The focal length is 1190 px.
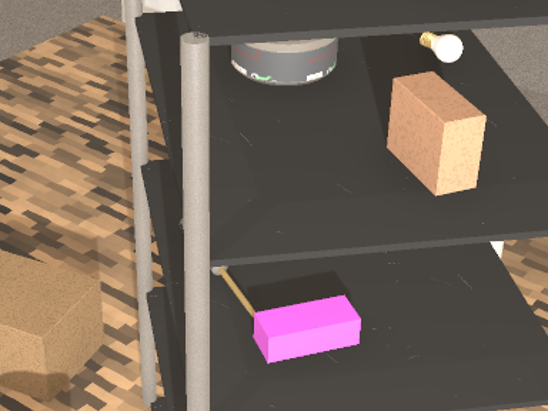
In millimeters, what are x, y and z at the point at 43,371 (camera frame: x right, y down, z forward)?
(-247, 178, 1264)

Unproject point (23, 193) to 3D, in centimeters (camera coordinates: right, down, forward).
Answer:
(-34.7, -1.7, 164.9)

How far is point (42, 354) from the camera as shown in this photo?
1.251 m

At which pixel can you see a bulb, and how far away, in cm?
[443,46], 97.1 cm

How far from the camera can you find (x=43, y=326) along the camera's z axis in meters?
1.255

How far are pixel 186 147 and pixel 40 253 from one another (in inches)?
34.77

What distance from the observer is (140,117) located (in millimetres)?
1099

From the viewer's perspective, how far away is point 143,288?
1203 mm

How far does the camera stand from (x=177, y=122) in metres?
0.887

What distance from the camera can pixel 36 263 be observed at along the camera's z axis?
4.434ft

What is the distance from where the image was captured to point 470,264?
39.47 inches

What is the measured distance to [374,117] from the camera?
2.956 feet
